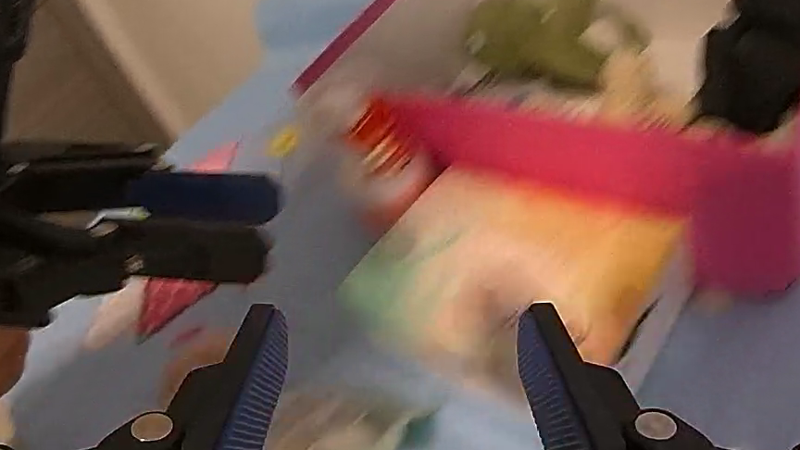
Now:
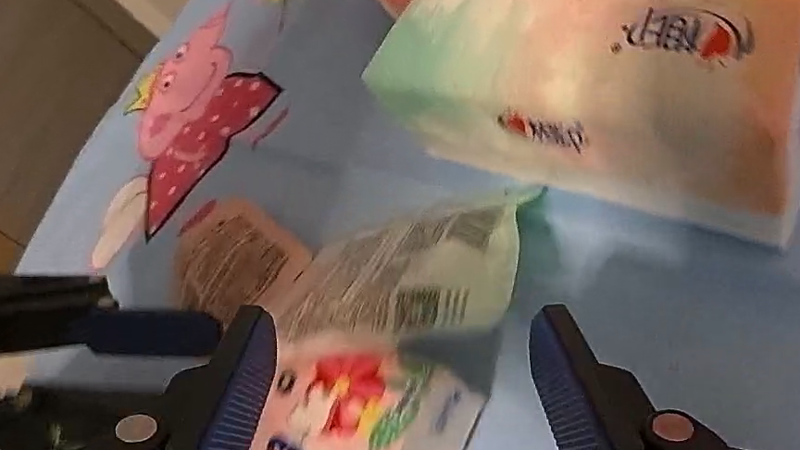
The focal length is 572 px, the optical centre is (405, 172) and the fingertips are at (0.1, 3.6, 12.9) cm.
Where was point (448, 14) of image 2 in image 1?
[402, 264]
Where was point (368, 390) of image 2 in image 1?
out of view
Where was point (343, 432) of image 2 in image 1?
out of view
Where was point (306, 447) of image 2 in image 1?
out of view
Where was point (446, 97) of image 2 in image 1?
[391, 321]
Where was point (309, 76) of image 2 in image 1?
[298, 244]
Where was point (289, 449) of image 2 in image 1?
out of view
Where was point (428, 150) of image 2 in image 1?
[374, 346]
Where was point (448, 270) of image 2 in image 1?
[347, 448]
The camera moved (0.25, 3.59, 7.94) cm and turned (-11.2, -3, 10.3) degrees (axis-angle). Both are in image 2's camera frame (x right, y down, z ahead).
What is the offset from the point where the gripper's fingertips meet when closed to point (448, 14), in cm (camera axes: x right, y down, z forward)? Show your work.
Match in image 1: (402, 264)
Lens distortion: small
Without the rotation = (402, 264) rotated by (11.2, 3, -10.3) degrees = (438, 148)
Parallax in y = 148 − 14 = 134 px
Pixels from centre = 148 − 172 = -24 px
Depth = (focal length × move down − pixels from centre × move ahead) / parallax = (572 × 3.59 − (-24) × 7.94) / 134 = (2053.48 − (-190.56)) / 134 = 2244.04 / 134 = 16.7 cm
Right of the camera = (x − centre x) × depth / focal length = (448 − 405) × 16.7 / 572 = 1.3 cm
Down from the camera = (y − centre y) × depth / focal length = (14 − 172) × 16.7 / 572 = -4.6 cm
From the fingertips = (right, down, depth) − fingertips = (1.3, -4.6, 16.7) − (0.1, 3.6, 12.9) = (1.2, -8.2, 3.8) cm
Between the fingers? no
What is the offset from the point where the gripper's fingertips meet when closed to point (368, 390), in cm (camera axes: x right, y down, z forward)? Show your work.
Match in image 1: out of view, so can't triangulate
Depth ≈ 14.5 cm
Right of the camera ≈ -1.0 cm
Down from the camera ≈ 5.8 cm
From the fingertips = (right, down, depth) − fingertips = (-1.0, 5.8, 14.5) − (0.1, 3.6, 12.9) = (-1.1, 2.2, 1.6) cm
Between the fingers? no
